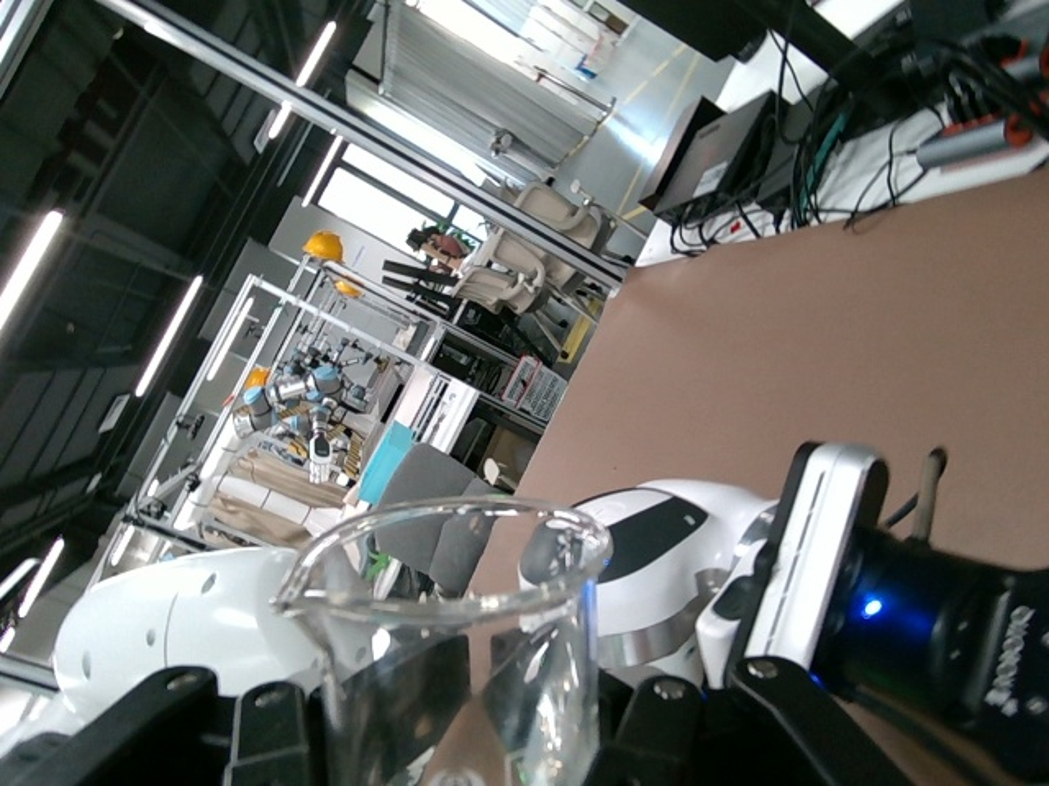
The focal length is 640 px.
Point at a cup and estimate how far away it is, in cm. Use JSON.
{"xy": [471, 688], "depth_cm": 10.2}
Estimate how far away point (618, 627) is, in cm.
28.7
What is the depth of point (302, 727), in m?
0.096
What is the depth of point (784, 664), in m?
0.107
